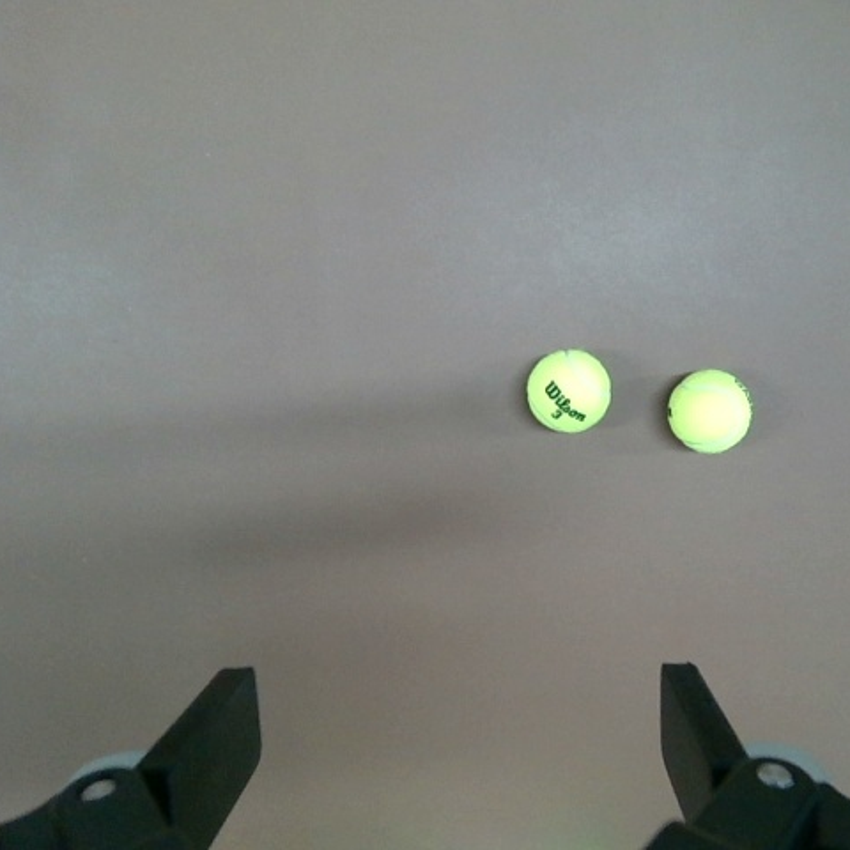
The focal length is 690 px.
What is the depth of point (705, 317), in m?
0.581
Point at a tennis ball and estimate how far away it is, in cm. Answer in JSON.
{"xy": [569, 385], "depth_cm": 53.0}
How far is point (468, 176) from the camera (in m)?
0.562
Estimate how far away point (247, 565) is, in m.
0.622
